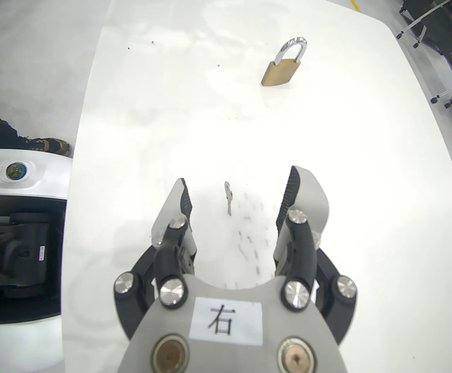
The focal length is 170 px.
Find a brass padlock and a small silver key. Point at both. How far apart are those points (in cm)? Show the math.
Brass padlock: at (280, 71), depth ≈ 21.8 cm
Small silver key: at (228, 189), depth ≈ 17.3 cm
Gap in the image plane ≈ 16.3 cm
Depth gap = 21.8 - 17.3 = 4.5 cm
Straight-line distance = √(gap in the image plane² + depth gap²) = √(16.3² + 4.5²) = 16.9 cm
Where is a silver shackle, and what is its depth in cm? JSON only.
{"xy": [298, 40], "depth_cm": 18.9}
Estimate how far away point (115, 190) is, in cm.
15.6
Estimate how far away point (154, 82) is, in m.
0.200
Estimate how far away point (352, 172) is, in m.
0.213
